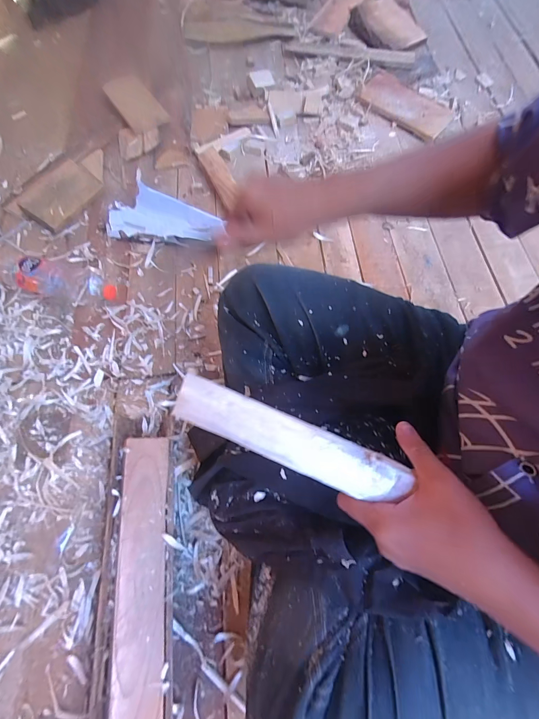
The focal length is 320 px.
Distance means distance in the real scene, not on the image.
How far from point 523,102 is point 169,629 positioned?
142.5 centimetres

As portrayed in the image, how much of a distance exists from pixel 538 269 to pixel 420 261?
9.24 inches

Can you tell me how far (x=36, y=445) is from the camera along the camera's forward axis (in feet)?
1.638

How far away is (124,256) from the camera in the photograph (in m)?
0.651

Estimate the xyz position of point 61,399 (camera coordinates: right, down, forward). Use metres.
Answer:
(-0.352, 0.067, 0.538)

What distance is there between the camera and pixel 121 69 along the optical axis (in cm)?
105.9

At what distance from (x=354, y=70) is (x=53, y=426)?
3.811ft

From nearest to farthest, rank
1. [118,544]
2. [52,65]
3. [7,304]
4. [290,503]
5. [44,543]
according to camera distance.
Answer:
[290,503], [118,544], [44,543], [7,304], [52,65]

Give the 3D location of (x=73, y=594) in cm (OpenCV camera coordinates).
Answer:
(-27.1, 32.4, 45.1)

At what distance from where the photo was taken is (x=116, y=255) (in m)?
0.653

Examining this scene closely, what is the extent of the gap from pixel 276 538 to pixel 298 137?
87.7 centimetres

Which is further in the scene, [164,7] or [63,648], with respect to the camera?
[164,7]

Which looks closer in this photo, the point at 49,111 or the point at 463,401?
the point at 463,401

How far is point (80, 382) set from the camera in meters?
0.553

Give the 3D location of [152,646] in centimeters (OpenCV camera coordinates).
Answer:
(-14.3, 34.9, 40.2)

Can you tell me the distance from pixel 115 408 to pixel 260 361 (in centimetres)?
29.9

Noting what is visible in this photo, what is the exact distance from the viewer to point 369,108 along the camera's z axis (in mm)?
828

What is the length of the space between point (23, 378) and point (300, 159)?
2.480 ft

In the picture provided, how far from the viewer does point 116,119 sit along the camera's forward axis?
76.9 cm

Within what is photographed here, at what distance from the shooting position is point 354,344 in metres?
0.400

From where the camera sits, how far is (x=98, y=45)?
39.93 inches

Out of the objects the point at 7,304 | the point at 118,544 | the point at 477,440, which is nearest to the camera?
the point at 477,440

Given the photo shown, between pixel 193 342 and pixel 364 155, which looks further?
pixel 364 155
